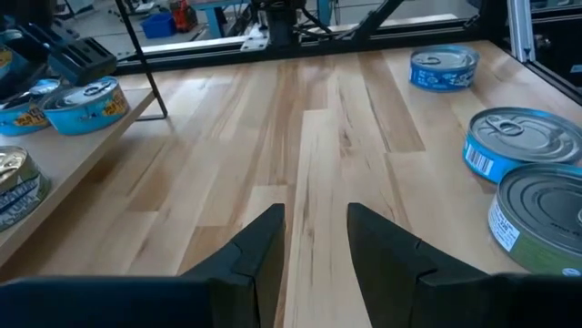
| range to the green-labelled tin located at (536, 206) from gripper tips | 17.8 cm |
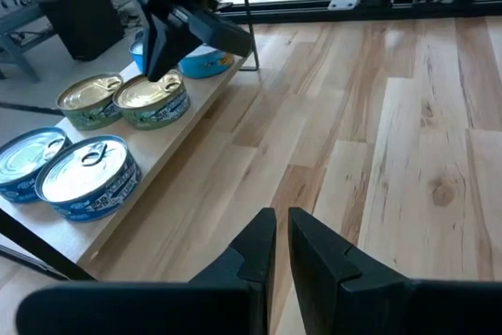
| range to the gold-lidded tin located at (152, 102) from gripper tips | 27.3 cm |
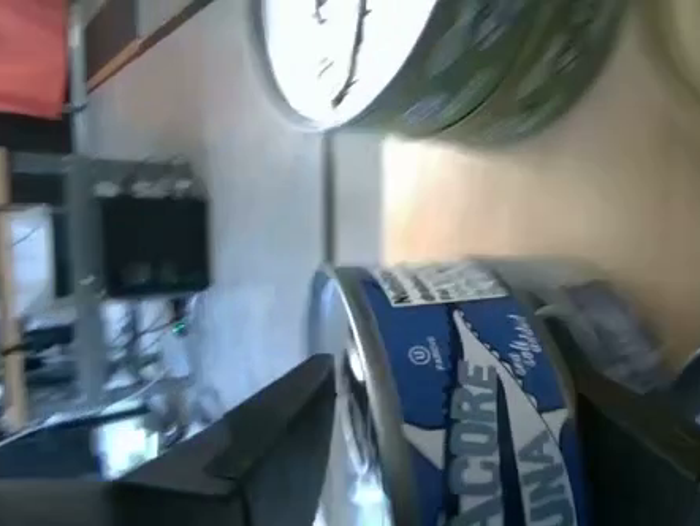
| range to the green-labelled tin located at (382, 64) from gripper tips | 6.7 cm |
